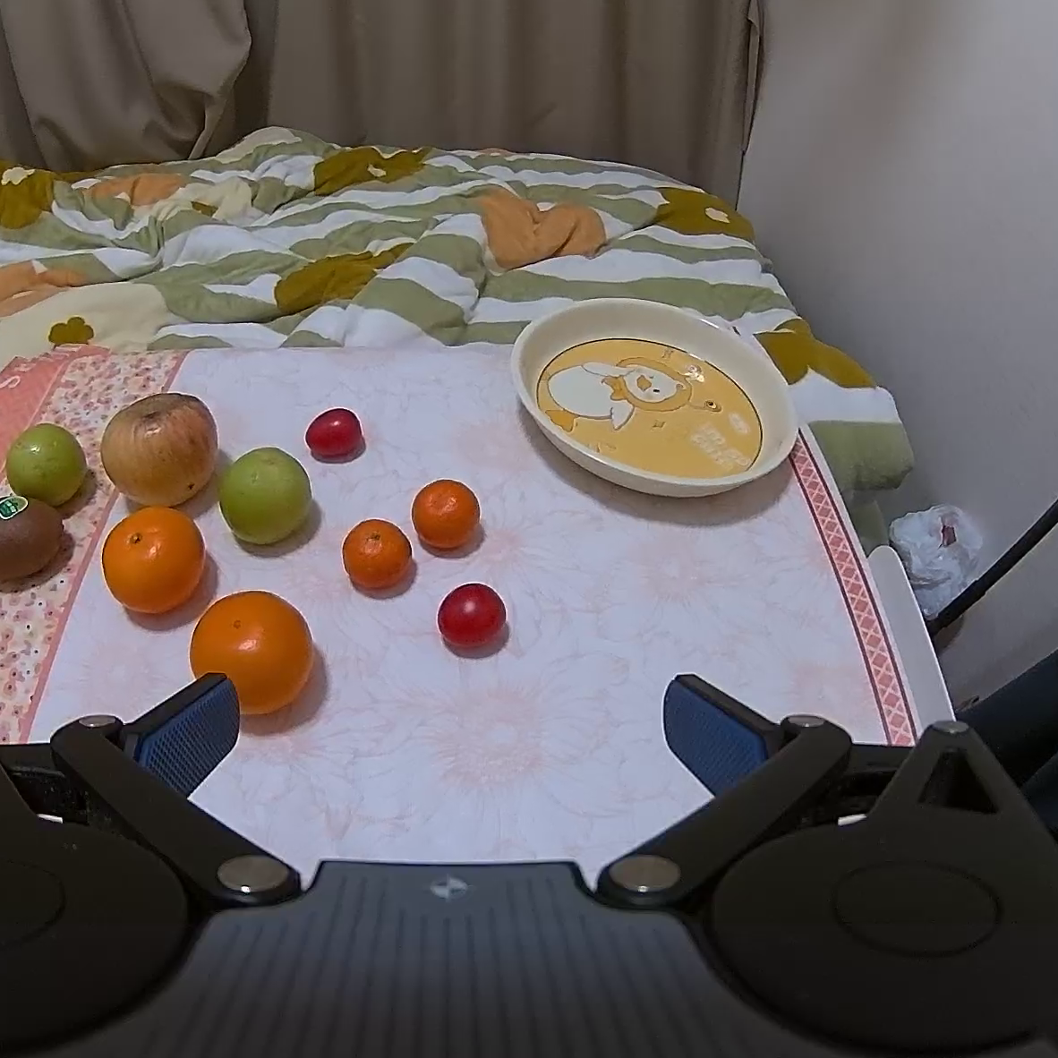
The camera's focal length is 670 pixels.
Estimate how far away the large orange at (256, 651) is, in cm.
30.5
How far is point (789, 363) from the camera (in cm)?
64.0
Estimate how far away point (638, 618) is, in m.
0.347
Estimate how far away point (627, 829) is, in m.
0.271
